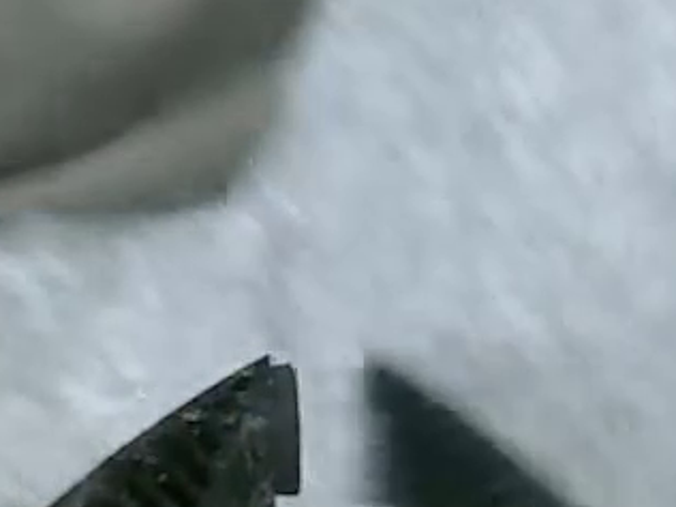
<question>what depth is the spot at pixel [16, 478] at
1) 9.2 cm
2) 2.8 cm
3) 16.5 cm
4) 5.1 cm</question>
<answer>3</answer>
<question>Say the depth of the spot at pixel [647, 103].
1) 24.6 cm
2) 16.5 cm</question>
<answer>2</answer>
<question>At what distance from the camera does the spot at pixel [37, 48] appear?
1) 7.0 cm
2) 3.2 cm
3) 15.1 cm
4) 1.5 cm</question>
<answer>3</answer>
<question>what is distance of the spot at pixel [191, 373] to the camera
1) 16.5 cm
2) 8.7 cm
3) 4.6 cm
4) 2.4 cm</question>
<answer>1</answer>
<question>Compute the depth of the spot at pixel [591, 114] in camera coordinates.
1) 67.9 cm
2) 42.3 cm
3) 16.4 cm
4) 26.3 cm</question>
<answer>3</answer>
